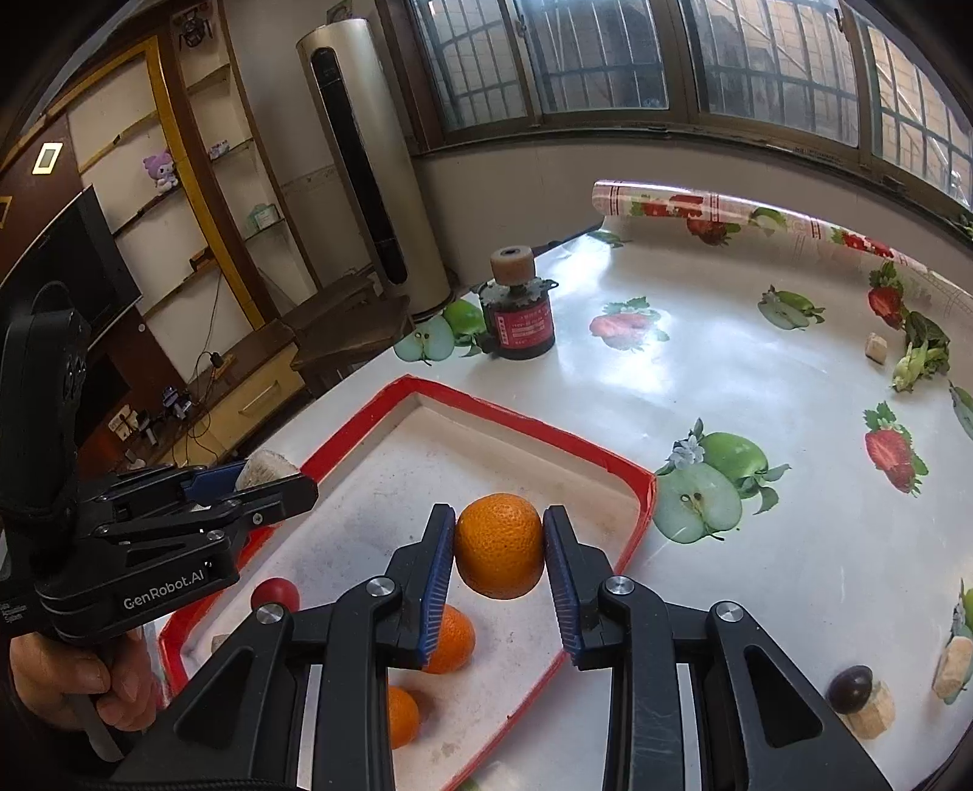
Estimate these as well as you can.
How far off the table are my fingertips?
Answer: The drop is 0.077 meters.
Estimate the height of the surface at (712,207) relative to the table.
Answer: It's 0.080 meters up.
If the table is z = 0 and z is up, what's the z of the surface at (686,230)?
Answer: Its height is 0.025 meters.
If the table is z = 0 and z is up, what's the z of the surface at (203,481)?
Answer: Its height is 0.097 meters.
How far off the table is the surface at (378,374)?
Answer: Its height is 0.015 meters.
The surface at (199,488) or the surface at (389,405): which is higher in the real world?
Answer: It's the surface at (199,488).
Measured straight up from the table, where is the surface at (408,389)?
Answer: Its height is 0.019 meters.
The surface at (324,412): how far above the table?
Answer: Its height is 0.017 meters.
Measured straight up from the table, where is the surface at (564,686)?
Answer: It's 0.000 meters up.
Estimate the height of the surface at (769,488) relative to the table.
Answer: It's 0.000 meters up.
